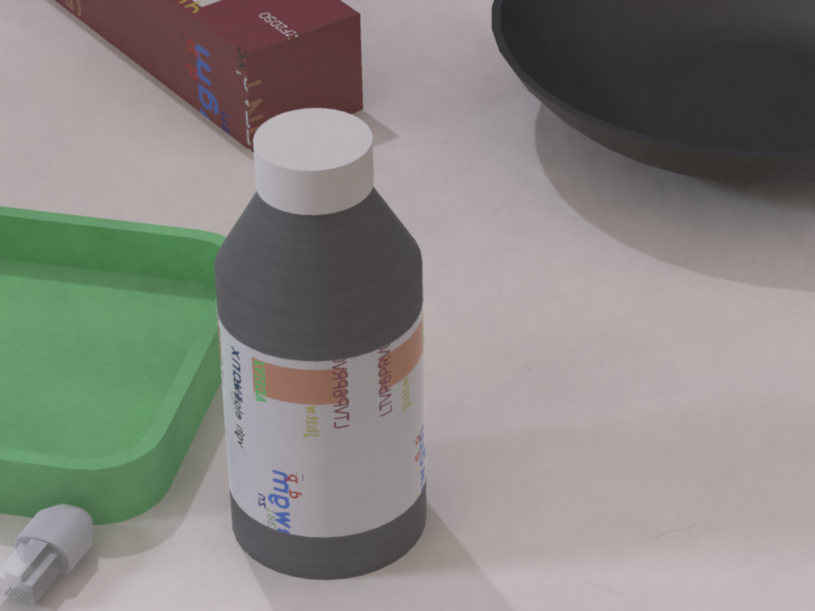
What is the depth value of the bottle at pixel <321, 357>?
A) 2.586 m
B) 1.347 m
C) 0.701 m
C)
What distance separates the plug at pixel <45, 551> from the camera?
A) 1.602 m
B) 3.470 m
C) 0.740 m
D) 7.515 m
C)
Which has the larger depth value, the spot at pixel <623, 39> or the spot at pixel <709, 367>?
A) the spot at pixel <623, 39>
B) the spot at pixel <709, 367>
A)
2 m: is the spot at pixel <506, 55> farther than that from the camera?
A) No
B) Yes
A)
Estimate the camera's range to the spot at pixel <202, 297>.
A) 0.435 m
B) 3.221 m
C) 0.848 m
D) 1.653 m
C)
